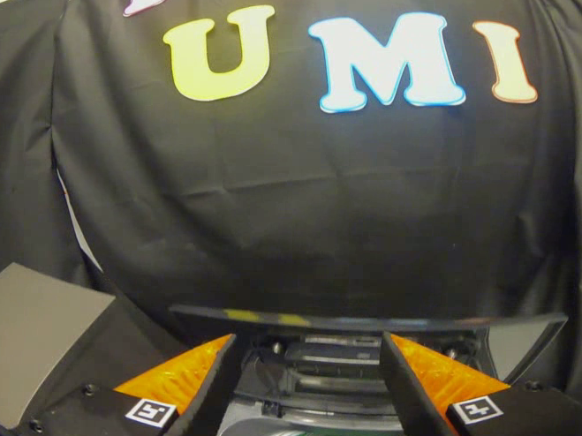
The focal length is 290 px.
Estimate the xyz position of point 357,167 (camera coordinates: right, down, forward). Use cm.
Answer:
(17.1, -15.2, 71.8)

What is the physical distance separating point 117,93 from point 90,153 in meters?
0.246

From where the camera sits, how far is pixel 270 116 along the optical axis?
0.703 metres

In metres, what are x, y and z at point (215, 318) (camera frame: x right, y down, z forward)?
(-0.069, 0.102, 0.234)

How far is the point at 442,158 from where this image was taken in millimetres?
660

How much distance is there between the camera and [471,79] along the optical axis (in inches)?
21.25

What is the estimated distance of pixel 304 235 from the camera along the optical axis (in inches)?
32.40

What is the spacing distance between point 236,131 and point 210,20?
41.1 centimetres

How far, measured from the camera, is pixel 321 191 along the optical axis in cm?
76.4

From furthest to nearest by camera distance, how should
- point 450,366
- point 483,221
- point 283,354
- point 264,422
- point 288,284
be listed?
point 288,284, point 483,221, point 264,422, point 283,354, point 450,366

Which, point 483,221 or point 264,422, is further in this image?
point 483,221

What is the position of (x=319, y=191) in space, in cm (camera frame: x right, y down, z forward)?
(7.6, -8.4, 76.5)

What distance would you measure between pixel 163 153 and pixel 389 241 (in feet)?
2.406

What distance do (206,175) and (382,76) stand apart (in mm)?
571

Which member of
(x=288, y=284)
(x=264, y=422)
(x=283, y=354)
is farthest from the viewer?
(x=288, y=284)

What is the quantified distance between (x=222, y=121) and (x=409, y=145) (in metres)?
0.502

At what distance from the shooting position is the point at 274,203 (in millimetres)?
800

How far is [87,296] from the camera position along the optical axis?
0.935 feet

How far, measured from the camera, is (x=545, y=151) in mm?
551

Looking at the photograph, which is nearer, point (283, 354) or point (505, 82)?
point (283, 354)

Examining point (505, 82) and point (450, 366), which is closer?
point (450, 366)

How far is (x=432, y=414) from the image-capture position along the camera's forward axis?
2.50 inches

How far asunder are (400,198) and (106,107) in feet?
3.172
